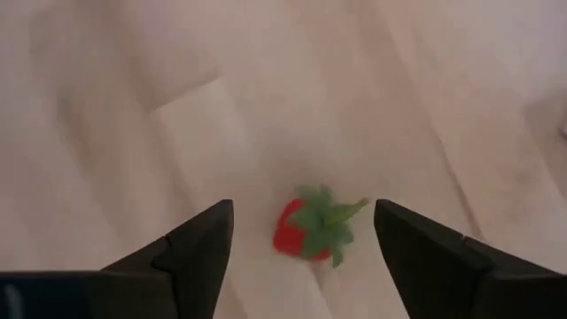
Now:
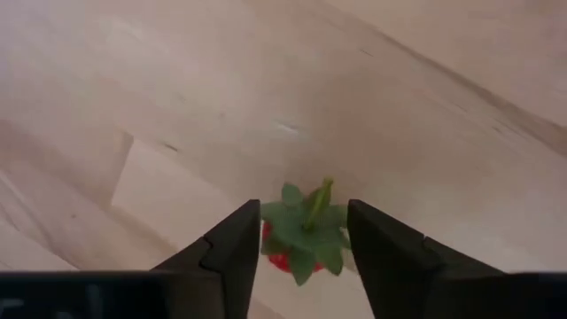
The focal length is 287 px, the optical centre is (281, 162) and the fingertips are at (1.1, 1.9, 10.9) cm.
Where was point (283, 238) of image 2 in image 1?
[303, 224]
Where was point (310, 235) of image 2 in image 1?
[327, 230]
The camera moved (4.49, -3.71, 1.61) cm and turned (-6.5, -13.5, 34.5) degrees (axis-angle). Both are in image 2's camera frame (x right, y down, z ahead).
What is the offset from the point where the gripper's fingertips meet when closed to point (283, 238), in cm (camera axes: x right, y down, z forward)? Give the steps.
Match in image 1: (303, 224)
Lens distortion: small
Corrected for the turn = (303, 224) rotated by (6.5, 13.5, -34.5) degrees = (392, 150)
Shift in x = 392 - 283 = 109 px
Pixels from centre = 392 - 281 = 111 px
Depth = (focal length * move right - pixels from centre * move ahead) / shift = (287 * 4.49 - 111 * 1.61) / 109 = (1288.63 - 178.71) / 109 = 1109.92 / 109 = 10.2 cm
Right of the camera = (x - centre x) * depth / focal length = (283 - 281) * 10.2 / 287 = 0.1 cm
Down from the camera = (y - centre y) * depth / focal length = (238 - 162) * 10.2 / 287 = 2.7 cm
From the fingertips = (right, down, depth) - fingertips = (0.1, 2.7, 10.2) - (1.1, 1.9, 10.9) = (-1.0, 0.8, -0.7) cm
Is that point where the fingertips would close? yes
